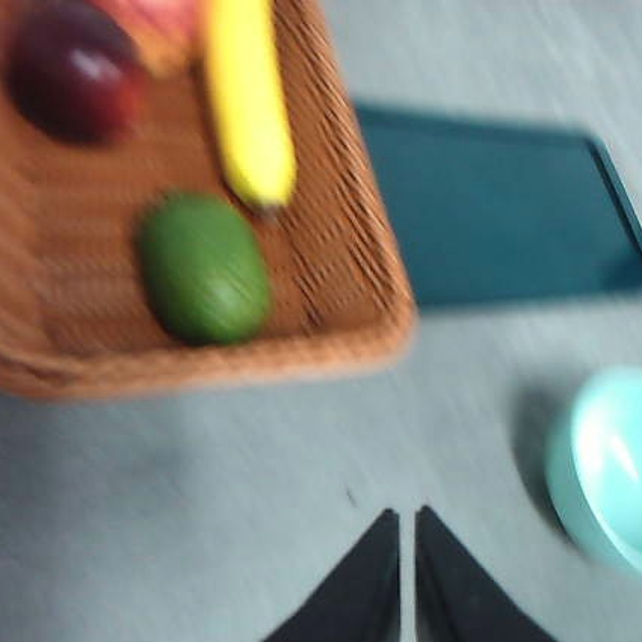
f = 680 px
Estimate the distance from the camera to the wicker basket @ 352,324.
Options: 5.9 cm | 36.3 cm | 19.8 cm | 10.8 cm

36.3 cm

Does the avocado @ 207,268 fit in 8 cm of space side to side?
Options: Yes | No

Yes

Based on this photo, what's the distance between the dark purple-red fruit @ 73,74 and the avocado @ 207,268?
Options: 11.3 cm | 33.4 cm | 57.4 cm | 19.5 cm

11.3 cm

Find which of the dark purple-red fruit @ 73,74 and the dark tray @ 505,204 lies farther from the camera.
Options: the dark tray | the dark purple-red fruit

the dark tray

